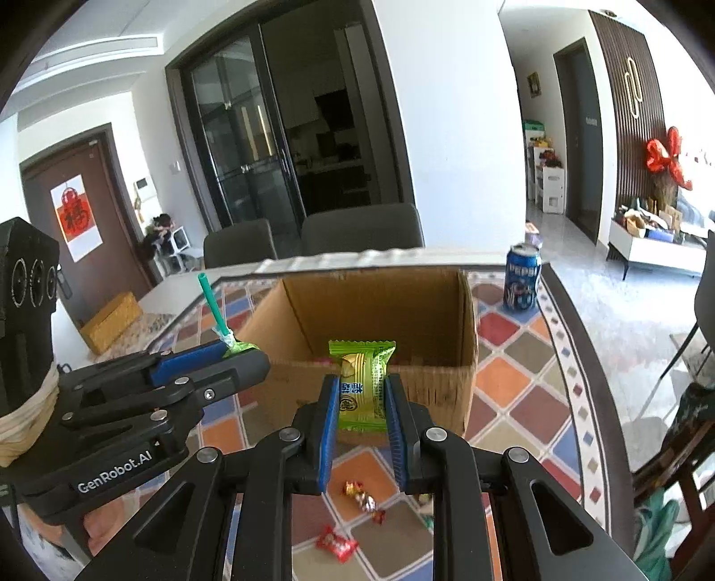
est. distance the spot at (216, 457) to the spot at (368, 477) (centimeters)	25.0
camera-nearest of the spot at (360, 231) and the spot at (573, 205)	spot at (360, 231)
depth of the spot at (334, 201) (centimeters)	346.8
